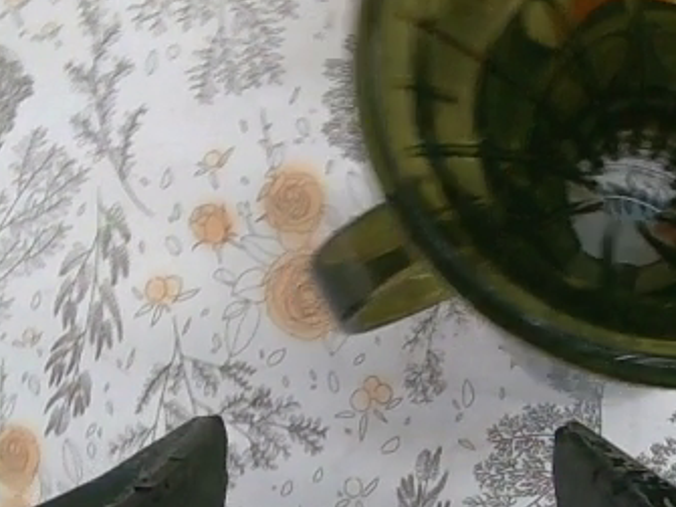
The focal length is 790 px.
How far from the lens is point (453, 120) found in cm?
13.8

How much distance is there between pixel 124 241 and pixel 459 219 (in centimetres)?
27.1

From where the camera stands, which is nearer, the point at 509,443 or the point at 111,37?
the point at 509,443

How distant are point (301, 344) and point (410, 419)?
0.057 metres

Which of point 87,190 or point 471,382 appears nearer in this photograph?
point 471,382

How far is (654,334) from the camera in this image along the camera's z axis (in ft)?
0.374

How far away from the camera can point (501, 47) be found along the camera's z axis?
149mm

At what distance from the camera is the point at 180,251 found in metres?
0.363

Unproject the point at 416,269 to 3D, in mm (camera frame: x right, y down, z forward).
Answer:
(13, 3, 131)

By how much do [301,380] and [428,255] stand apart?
22.8 cm

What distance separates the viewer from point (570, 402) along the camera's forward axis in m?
0.307

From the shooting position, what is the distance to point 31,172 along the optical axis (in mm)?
390

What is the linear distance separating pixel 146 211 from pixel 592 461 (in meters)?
0.287

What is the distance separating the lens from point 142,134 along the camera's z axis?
377 millimetres

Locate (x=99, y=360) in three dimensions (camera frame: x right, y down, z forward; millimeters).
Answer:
(-108, 49, 365)

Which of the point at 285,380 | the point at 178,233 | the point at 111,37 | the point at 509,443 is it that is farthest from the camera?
the point at 111,37

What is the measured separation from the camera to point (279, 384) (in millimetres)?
340

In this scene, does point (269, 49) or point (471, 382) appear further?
point (269, 49)

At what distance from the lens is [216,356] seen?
0.350 metres

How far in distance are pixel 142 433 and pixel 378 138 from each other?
266mm

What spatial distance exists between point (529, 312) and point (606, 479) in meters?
0.027

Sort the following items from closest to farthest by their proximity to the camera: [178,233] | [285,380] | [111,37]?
[285,380] → [178,233] → [111,37]

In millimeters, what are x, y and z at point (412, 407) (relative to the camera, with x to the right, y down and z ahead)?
(31, 64, 324)
